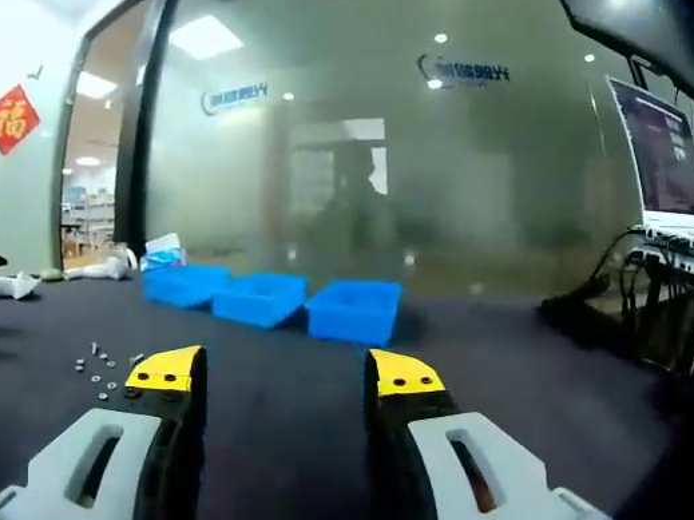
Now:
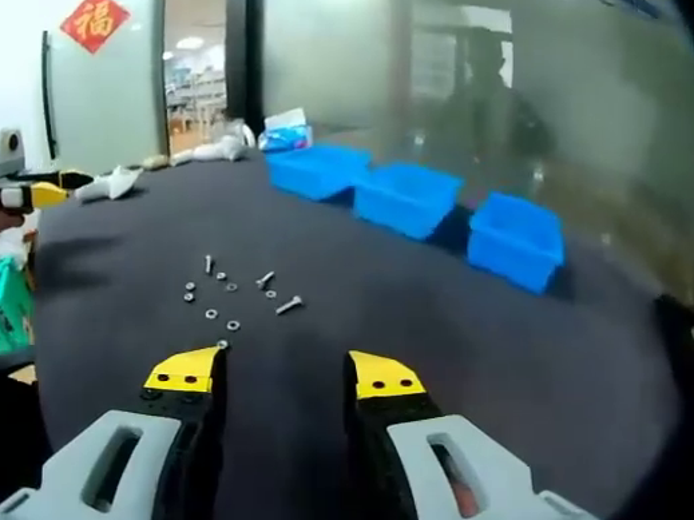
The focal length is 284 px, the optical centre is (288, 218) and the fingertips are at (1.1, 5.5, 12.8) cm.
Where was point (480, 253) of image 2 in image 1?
[320, 326]
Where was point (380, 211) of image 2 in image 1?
[234, 310]
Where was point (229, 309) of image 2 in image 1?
[109, 376]
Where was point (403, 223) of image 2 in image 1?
[254, 317]
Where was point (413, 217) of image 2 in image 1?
[264, 311]
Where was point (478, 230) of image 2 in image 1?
[314, 309]
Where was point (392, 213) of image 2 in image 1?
[245, 310]
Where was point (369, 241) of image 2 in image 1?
[225, 333]
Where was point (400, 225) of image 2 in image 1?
[251, 319]
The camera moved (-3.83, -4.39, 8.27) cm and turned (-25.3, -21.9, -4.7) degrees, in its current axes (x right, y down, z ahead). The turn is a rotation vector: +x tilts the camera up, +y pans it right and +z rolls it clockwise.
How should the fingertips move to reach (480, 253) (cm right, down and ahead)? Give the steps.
Match in image 1: (320, 326)
Lens distortion: too large to triangulate
Estimated depth ≈ 26.2 cm
Right of the camera ≈ 21.4 cm
Down from the camera ≈ 3.9 cm
From the fingertips = (right, down, depth) - fingertips = (21.4, 3.9, 26.2) - (1.1, 5.5, 12.8) = (20.3, -1.6, 13.4) cm
Between the fingers? no
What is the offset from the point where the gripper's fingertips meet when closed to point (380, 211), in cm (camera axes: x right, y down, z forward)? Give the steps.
Match in image 1: (234, 310)
Lens distortion: too large to triangulate
Estimated depth ≈ 35.3 cm
Right of the camera ≈ 11.9 cm
Down from the camera ≈ -0.9 cm
From the fingertips = (right, down, depth) - fingertips = (11.9, -0.9, 35.3) - (1.1, 5.5, 12.8) = (10.8, -6.4, 22.5) cm
Between the fingers? no
